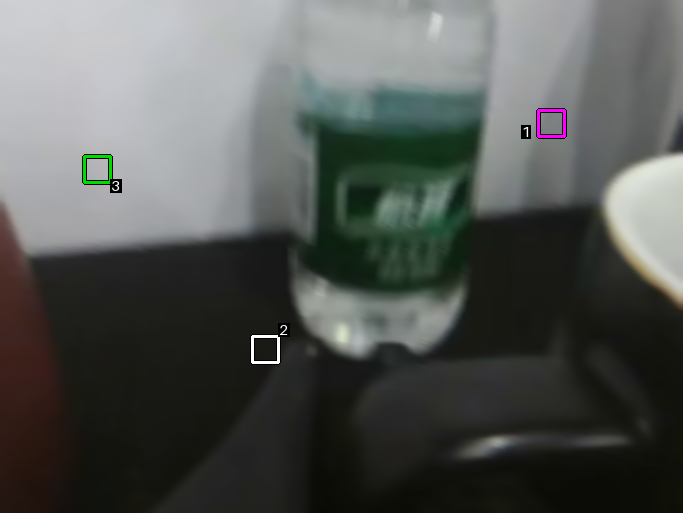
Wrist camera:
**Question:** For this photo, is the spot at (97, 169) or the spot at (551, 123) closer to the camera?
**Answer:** the spot at (97, 169)

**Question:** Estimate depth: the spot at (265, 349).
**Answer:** 22.2 cm

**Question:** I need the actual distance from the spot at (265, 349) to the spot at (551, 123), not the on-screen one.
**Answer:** 17.1 cm

